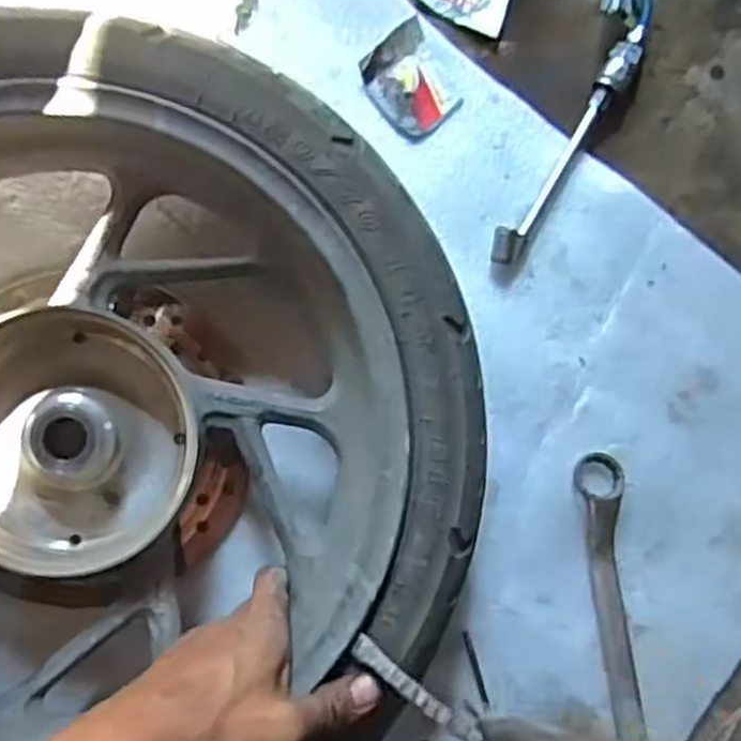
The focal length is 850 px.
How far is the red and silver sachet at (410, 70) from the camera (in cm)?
58.9
